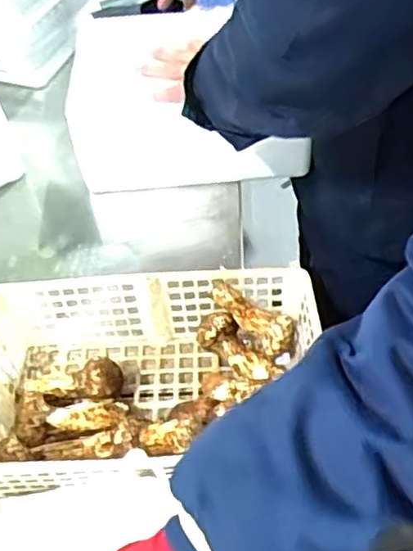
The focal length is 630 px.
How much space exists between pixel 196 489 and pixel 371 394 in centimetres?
10.2

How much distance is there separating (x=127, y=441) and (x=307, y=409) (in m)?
0.262

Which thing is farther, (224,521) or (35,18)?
(35,18)

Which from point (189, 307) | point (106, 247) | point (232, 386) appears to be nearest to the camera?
point (232, 386)

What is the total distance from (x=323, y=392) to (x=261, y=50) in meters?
0.291

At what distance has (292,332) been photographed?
60.8cm

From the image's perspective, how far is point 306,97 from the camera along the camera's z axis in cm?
51.5

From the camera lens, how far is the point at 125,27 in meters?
0.834

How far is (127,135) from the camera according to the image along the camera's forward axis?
2.567 feet

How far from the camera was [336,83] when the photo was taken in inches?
19.05

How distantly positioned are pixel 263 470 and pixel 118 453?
25.9 cm

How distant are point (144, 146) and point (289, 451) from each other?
1.777 ft

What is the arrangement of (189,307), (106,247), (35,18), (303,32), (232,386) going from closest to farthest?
(303,32) → (232,386) → (189,307) → (106,247) → (35,18)

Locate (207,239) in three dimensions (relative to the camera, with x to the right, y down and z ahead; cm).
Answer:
(0.1, -4.4, 77.0)

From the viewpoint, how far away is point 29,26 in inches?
35.46

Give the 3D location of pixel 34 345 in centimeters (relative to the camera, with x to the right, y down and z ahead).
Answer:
(-18.1, 7.4, 66.7)

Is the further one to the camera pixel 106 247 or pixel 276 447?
pixel 106 247

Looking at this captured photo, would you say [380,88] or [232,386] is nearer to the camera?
[380,88]

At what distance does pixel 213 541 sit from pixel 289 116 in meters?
0.377

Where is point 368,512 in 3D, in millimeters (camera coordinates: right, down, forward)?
(82, 120, 308)

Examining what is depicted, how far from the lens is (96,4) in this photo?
1.057 m

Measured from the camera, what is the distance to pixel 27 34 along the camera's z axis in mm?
911

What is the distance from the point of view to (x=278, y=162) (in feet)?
2.572
